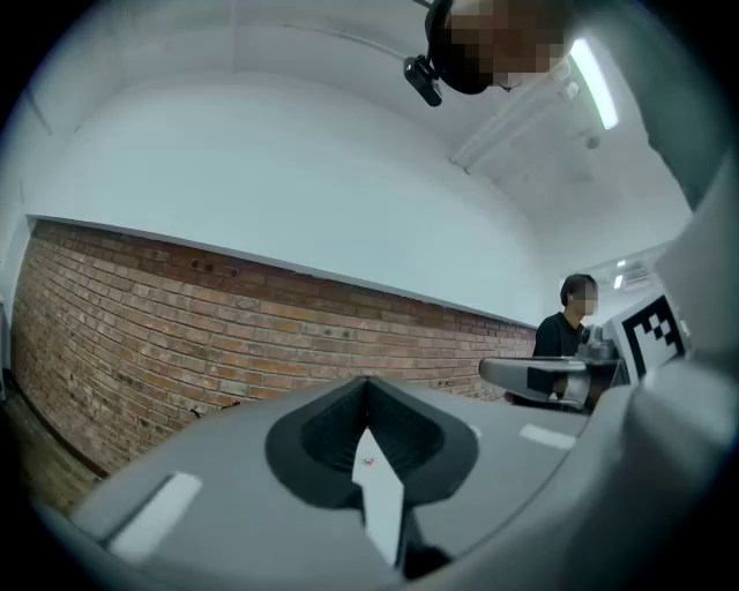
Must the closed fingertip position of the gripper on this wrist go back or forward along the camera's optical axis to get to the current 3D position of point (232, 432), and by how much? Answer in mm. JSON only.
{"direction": "back", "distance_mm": 69}

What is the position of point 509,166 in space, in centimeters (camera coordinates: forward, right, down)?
(140.2, 161.6, -146.2)

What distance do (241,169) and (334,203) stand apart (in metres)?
0.449

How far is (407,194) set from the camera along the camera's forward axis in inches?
35.28

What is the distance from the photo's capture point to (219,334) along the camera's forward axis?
21.84 inches

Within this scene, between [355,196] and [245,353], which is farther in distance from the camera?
[355,196]

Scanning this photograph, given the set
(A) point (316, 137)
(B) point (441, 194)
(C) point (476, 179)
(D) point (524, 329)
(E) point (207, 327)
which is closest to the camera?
(E) point (207, 327)

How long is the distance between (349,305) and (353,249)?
252 mm

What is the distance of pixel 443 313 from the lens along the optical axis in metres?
1.025

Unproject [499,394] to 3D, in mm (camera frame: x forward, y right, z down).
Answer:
(1154, 1106, 849)

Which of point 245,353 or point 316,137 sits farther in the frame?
point 316,137

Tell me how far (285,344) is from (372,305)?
0.426m

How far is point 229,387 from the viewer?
526mm

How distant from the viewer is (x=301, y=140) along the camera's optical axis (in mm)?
702

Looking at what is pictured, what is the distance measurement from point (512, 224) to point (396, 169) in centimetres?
154.6

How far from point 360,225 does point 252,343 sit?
2.181ft

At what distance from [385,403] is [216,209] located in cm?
81.5

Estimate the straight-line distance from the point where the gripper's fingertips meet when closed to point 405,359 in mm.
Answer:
820

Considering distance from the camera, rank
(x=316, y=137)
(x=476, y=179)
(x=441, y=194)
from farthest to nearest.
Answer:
(x=476, y=179), (x=441, y=194), (x=316, y=137)

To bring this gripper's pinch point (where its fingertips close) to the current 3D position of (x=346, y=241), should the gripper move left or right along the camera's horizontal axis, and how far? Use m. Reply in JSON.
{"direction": "left", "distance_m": 0.096}

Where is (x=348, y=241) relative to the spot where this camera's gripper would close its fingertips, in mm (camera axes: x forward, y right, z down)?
(584, -91, -268)

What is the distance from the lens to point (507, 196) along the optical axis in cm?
172.4

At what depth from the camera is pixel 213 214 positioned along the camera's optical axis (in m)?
0.494

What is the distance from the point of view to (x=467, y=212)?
113.0 centimetres

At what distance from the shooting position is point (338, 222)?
2.280ft

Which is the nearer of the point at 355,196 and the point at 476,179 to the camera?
the point at 355,196

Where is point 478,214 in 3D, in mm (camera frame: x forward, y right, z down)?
(1209, 893, -651)
